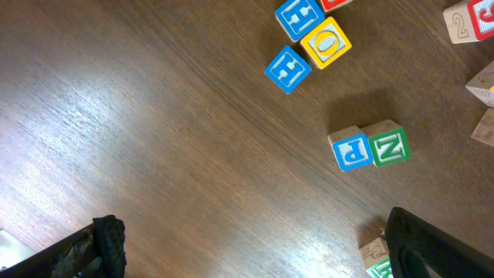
Look at the yellow cube at column 325, row 42: is the plain wooden cube at column 479, row 85 to its left or its right in the photo?
right

I need to know whether the yellow cube at column 325, row 42 is narrow enough for fingers that open to 2 cm. Is it? Reply YES or NO.
NO

Which horizontal direction does the plain wooden cube at column 479, row 85 take toward the blue-faced wooden letter cube at column 287, row 70 in this image, right or left?
left

